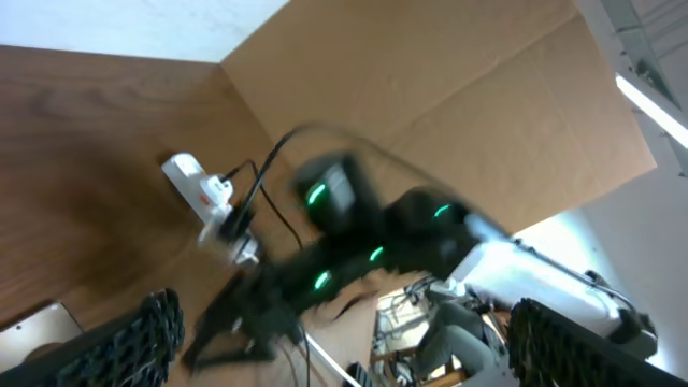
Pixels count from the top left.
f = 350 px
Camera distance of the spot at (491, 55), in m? roughly 0.800 m
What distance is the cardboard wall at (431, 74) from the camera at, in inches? roughly 33.1 in
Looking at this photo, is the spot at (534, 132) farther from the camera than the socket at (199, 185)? yes
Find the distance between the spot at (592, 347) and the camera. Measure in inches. roughly 2.6 in
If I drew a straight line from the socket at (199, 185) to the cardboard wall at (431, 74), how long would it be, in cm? roughly 59.4 cm
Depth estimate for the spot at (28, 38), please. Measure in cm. roughly 45.1 cm
